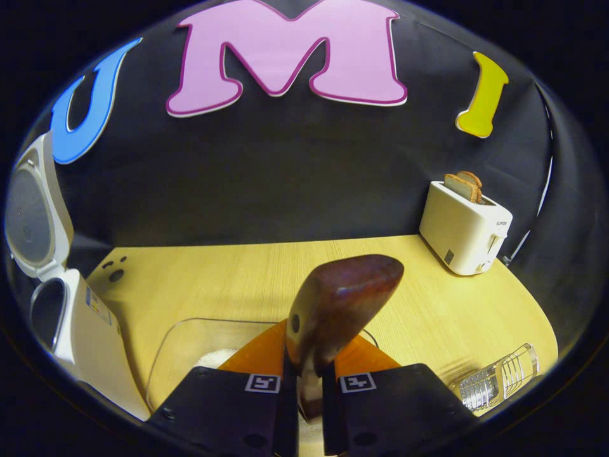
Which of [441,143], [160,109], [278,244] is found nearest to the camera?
[160,109]

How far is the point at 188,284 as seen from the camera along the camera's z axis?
353 mm

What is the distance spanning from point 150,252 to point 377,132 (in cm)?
62.9

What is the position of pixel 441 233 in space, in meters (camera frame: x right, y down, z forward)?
(0.310, 0.011, 0.380)

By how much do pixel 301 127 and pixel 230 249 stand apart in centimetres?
34.4

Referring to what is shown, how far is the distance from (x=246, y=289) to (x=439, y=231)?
1.435 feet

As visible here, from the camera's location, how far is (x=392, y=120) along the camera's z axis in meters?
0.278

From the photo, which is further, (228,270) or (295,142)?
(228,270)

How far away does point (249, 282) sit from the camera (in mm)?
367

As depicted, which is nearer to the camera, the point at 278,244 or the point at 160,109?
the point at 160,109

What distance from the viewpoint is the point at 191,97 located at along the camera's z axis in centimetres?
20.1

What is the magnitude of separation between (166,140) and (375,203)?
430 mm

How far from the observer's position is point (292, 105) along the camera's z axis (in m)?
0.249

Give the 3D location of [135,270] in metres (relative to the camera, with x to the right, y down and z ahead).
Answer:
(-0.431, 0.118, 0.371)

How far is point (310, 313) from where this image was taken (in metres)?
0.060

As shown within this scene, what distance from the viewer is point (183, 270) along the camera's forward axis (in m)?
0.390

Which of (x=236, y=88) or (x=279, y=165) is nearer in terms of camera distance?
(x=236, y=88)

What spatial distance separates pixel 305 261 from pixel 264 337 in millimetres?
320

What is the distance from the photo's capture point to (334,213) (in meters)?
0.429

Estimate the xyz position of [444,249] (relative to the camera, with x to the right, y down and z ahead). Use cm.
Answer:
(31.0, 5.0, 36.9)

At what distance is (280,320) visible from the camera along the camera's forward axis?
11.35 inches

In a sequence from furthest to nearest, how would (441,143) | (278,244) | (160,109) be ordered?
(278,244), (441,143), (160,109)

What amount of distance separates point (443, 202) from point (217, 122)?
0.472 meters
